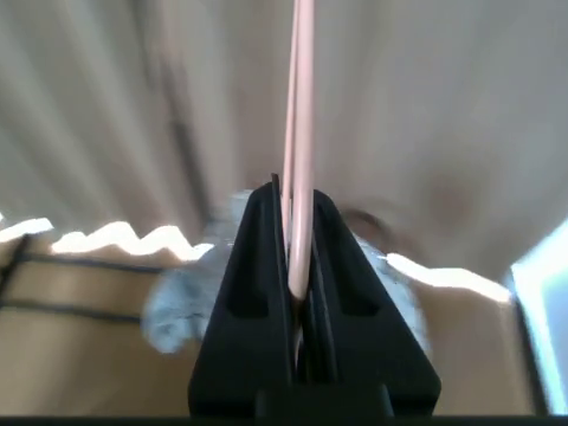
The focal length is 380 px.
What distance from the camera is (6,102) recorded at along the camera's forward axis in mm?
727

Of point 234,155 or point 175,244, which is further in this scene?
point 175,244

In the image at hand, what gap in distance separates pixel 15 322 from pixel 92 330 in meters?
0.23

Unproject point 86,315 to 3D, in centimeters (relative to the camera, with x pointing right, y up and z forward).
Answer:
(-55.0, -28.7, 103.5)

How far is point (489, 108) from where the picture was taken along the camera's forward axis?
72.5 cm

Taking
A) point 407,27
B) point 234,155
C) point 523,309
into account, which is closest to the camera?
point 407,27

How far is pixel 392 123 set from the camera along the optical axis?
76.3 cm

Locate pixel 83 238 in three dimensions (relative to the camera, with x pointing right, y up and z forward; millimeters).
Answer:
(-613, -79, 1135)

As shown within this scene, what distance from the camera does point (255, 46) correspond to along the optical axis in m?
0.63

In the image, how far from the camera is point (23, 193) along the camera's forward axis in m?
0.99

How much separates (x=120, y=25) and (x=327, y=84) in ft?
1.20

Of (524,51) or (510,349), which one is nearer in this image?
(524,51)

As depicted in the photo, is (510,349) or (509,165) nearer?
(509,165)

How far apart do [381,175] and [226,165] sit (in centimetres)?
35.3

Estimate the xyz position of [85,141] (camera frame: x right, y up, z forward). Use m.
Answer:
(-0.441, 0.159, 0.826)

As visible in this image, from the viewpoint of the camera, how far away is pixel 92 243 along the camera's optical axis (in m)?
1.15

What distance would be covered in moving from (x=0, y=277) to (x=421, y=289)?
1264mm

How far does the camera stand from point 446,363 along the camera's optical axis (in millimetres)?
1066

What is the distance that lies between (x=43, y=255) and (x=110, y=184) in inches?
16.20

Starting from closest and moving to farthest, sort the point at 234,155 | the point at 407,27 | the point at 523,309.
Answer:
the point at 407,27 → the point at 234,155 → the point at 523,309

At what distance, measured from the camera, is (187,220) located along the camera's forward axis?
109.8cm

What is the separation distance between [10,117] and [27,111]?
36mm

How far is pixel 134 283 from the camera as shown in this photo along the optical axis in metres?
1.09
